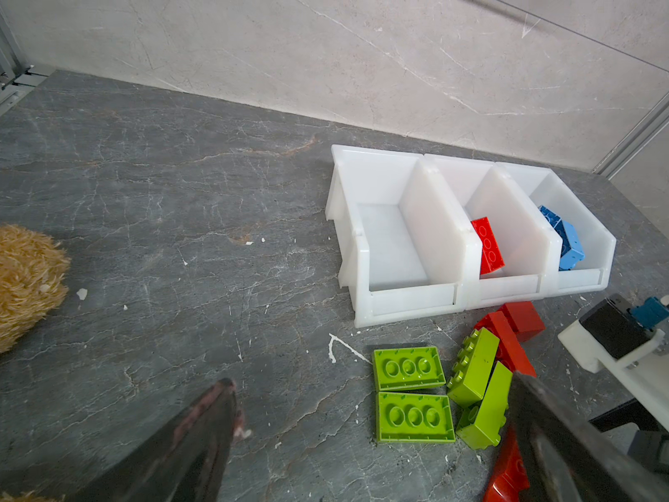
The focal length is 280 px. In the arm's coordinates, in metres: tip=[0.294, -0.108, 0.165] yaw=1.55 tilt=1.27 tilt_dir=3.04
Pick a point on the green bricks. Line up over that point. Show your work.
Green bricks: pixel (413, 417)
Going straight down, the gripper lands at: (316, 474)
Gap right in the picture ≈ 0.073 m
Gap up in the picture ≈ 0.036 m
Picture right, in the arm's axes = (cos(yaw), sin(yaw)) = (cos(1.55), sin(1.55)) = (0.021, 1.000)
Picture up, in the arm's axes = (-sin(yaw), cos(yaw)) = (-1.000, 0.021)
Move = gap right * picture right + gap up * picture up = 0.073 * (0.021, 1.000) + 0.036 * (-1.000, 0.021) = (-0.034, 0.074) m
Target = tip + move = (0.294, -0.108) + (-0.034, 0.074) = (0.260, -0.034) m
Distance to move = sqrt((-0.034)^2 + 0.074^2) = 0.081 m
Lined up before moving (within 0.02 m)? 0.081 >= 0.02, so no
